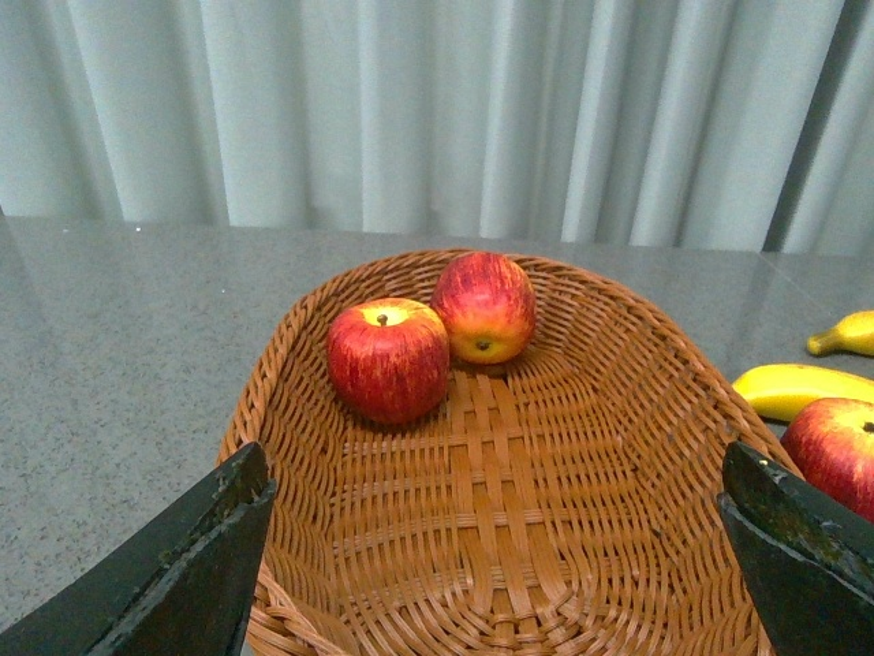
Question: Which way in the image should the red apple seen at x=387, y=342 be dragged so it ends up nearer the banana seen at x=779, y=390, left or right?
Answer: Right.

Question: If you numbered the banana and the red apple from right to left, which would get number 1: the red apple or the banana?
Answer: The banana.

